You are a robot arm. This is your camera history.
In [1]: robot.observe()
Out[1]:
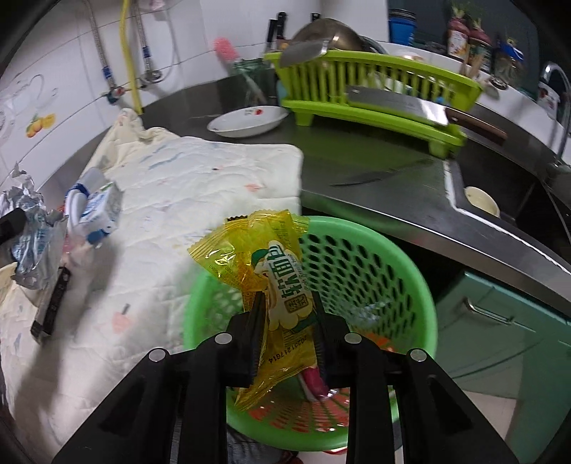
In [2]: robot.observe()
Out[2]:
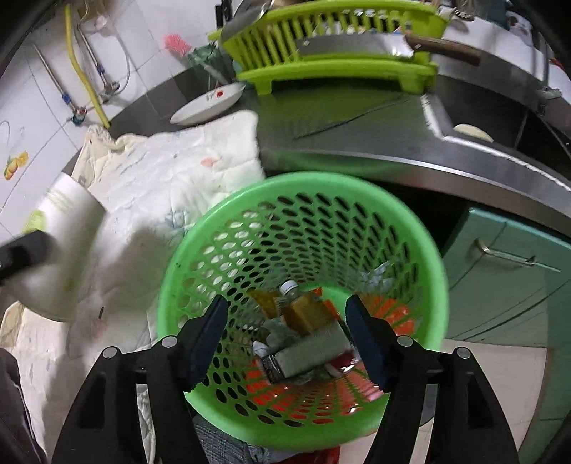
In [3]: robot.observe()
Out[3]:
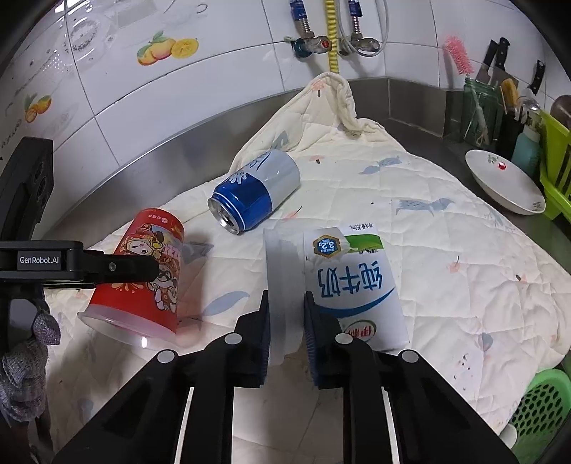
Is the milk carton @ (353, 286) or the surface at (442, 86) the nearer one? the milk carton @ (353, 286)
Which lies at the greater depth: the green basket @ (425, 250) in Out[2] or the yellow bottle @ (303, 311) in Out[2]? the yellow bottle
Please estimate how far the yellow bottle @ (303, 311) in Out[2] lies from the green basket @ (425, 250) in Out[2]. approximately 0.211 m
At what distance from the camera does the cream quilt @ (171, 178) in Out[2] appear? approximately 0.244 m
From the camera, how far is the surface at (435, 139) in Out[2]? approximately 0.191 m
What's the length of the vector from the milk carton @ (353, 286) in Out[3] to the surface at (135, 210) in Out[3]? approximately 0.357 m
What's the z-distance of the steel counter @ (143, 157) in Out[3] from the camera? approximately 0.275 m
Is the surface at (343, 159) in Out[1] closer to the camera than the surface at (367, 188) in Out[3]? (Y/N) N
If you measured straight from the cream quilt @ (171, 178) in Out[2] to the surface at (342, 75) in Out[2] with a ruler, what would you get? approximately 0.340 m
